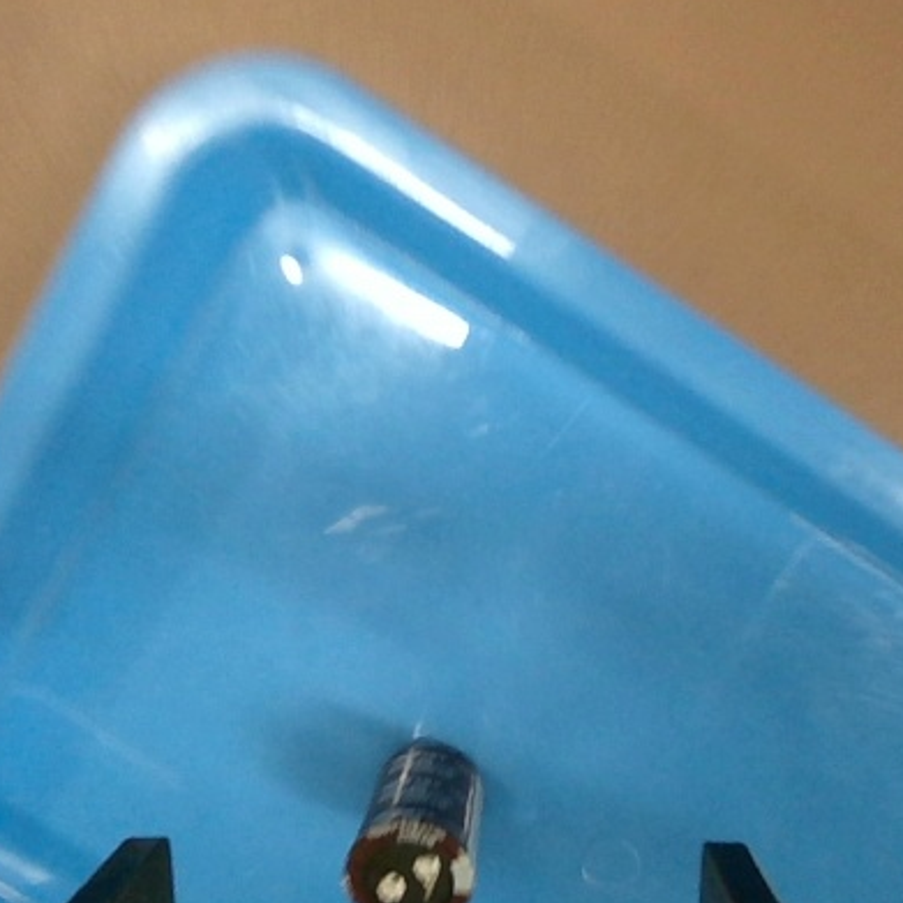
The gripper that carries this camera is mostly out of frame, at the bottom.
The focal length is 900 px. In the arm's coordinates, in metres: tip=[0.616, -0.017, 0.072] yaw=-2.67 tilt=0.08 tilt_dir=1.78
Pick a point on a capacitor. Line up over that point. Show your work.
Capacitor: at (419, 832)
Spot straight below the gripper: (461, 729)
Gap right in the picture ≈ -0.007 m
Gap up in the picture ≈ -0.008 m
Picture right, in the arm's axes = (cos(yaw), sin(yaw)) = (cos(-2.67), sin(-2.67)) = (-0.891, -0.454)
Picture up, in the arm's axes = (-sin(yaw), cos(yaw)) = (0.454, -0.891)
Move = gap right × picture right + gap up × picture up = -0.007 × (-0.891, -0.454) + (-0.008) × (0.454, -0.891) = (0.003, 0.010) m
New position = tip + move = (0.616, -0.017) + (0.003, 0.010) = (0.619, -0.007) m
Distance to move = √(0.003² + 0.010²) = 0.010 m
Already lined up (within 0.02 m)? 0.010 < 0.02, so yes
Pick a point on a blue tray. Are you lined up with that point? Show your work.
Blue tray: at (26, 569)
Spot straight below the gripper: (461, 729)
Gap right in the picture ≈ -0.110 m
Gap up in the picture ≈ 0.048 m
Picture right, in the arm's axes = (cos(yaw), sin(yaw)) = (cos(-2.67), sin(-2.67)) = (-0.891, -0.454)
Picture up, in the arm's axes = (-sin(yaw), cos(yaw)) = (0.454, -0.891)
Move = gap right × picture right + gap up × picture up = -0.110 × (-0.891, -0.454) + 0.048 × (0.454, -0.891) = (0.120, 0.007) m
New position = tip + move = (0.616, -0.017) + (0.120, 0.007) = (0.736, -0.010) m
Distance to move = √(0.120² + 0.007²) = 0.120 m
Lined up (within 0.02 m)? 0.120 ≥ 0.02, so no
